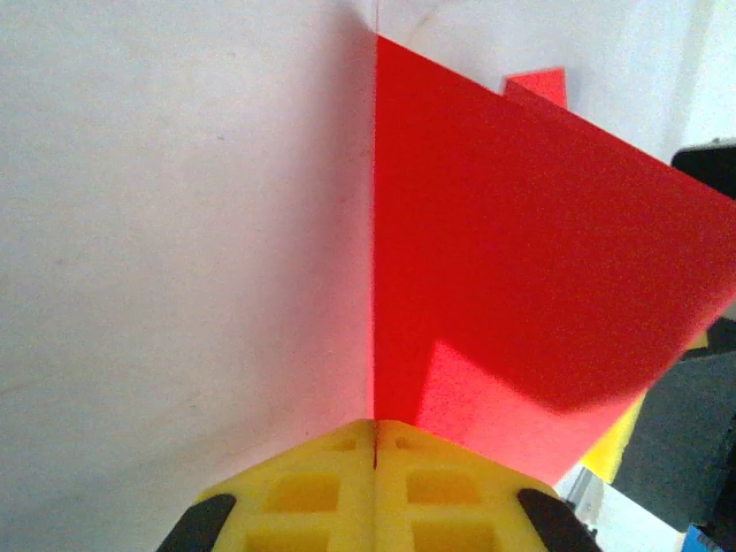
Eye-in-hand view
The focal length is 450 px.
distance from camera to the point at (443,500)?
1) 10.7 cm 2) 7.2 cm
2)
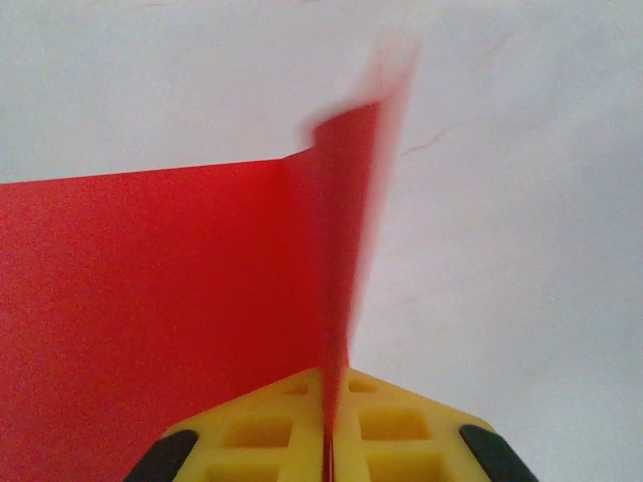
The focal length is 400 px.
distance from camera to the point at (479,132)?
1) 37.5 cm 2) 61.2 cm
1)
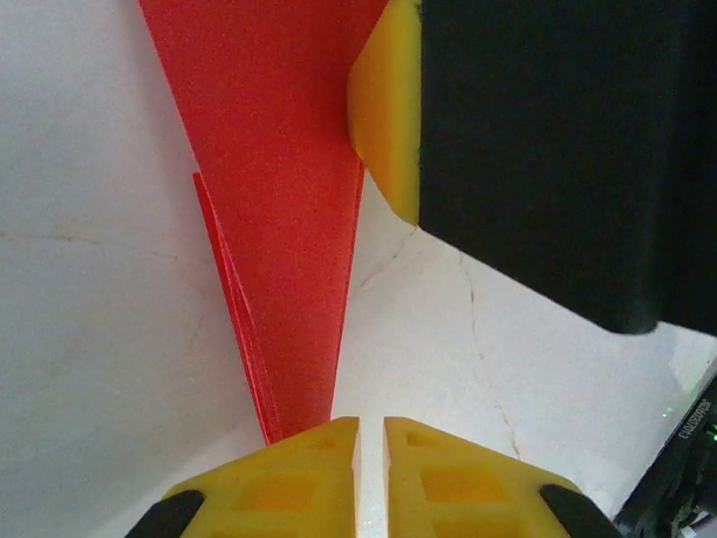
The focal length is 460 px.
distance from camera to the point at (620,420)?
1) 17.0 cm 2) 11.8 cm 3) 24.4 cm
3)
